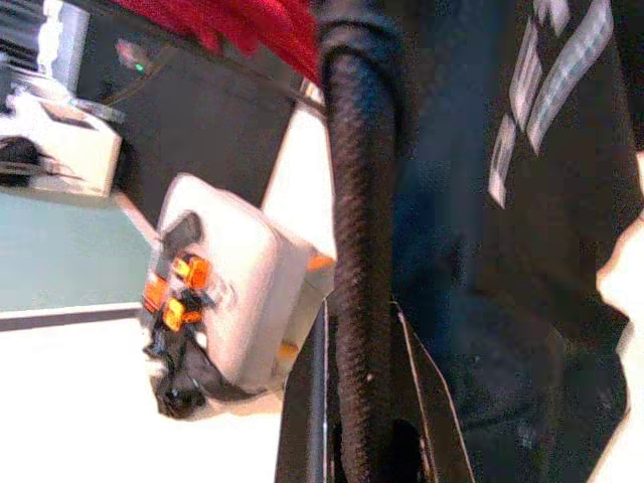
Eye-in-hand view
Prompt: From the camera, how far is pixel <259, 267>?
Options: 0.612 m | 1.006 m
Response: 1.006 m

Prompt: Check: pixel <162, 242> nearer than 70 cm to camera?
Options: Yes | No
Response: No

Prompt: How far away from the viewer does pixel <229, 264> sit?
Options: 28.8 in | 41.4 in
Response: 41.4 in

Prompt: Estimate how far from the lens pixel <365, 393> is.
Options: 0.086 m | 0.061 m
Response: 0.061 m

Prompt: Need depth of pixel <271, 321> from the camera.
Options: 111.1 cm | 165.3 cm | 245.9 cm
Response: 111.1 cm

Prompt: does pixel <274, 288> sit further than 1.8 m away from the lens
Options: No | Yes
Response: No

